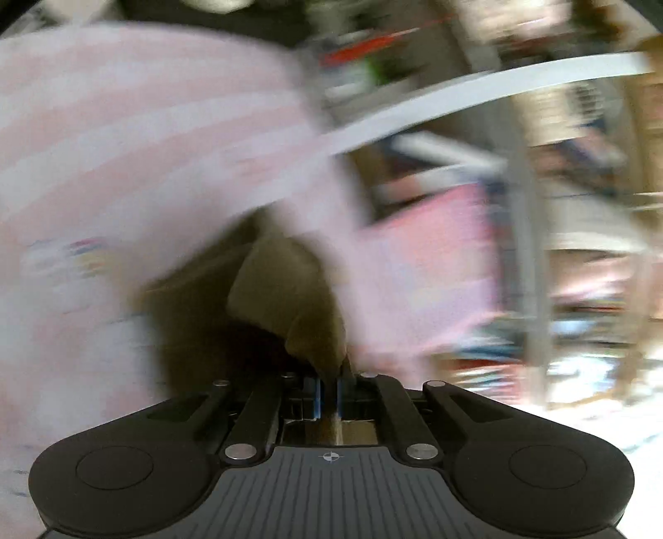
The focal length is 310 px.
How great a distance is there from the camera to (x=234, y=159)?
24.6 centimetres

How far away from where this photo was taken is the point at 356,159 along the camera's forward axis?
495 millimetres

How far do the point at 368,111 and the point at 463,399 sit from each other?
51.7cm

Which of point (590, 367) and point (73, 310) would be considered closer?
point (73, 310)

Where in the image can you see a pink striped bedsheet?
(123, 136)

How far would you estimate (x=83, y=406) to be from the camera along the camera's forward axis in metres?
0.10

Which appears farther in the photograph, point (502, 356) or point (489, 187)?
point (502, 356)

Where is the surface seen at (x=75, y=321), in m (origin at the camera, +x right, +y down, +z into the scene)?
(-0.122, 0.017, 0.108)

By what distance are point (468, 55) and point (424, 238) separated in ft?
1.32

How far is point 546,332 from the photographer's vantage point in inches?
25.25

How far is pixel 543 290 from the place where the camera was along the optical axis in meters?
0.59

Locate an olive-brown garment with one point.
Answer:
[286,290]

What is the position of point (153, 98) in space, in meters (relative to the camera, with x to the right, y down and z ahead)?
(-0.133, -0.138, 0.169)

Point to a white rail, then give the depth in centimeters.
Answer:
[476,91], 35.5 centimeters

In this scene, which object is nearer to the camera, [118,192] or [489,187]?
[118,192]

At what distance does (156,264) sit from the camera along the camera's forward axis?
0.16 m

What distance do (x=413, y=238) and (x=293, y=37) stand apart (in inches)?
15.36

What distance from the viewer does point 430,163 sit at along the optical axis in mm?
483

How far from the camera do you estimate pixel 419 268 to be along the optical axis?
1.734 ft

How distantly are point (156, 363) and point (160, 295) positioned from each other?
0.04 m
